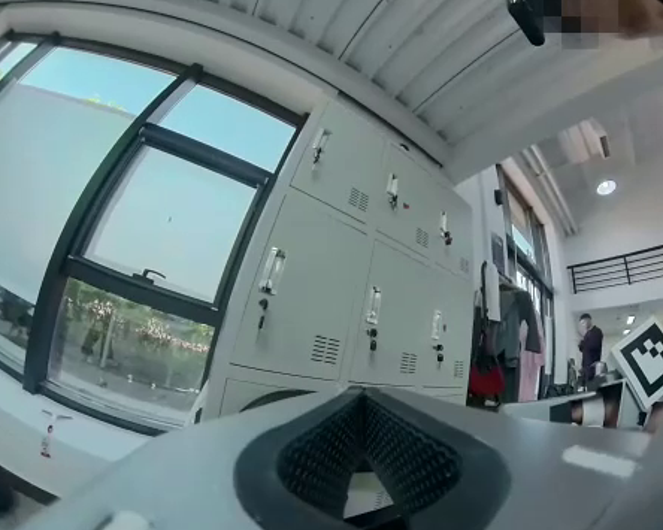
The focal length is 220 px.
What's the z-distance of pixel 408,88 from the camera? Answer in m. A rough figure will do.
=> 1.4
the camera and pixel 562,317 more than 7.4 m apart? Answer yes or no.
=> No.
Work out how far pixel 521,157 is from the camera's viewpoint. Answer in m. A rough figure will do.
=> 3.4
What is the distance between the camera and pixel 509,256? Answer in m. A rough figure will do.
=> 2.8
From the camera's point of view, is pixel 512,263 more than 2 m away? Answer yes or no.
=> Yes.
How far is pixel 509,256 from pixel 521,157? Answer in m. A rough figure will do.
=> 2.4
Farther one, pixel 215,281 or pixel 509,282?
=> pixel 509,282
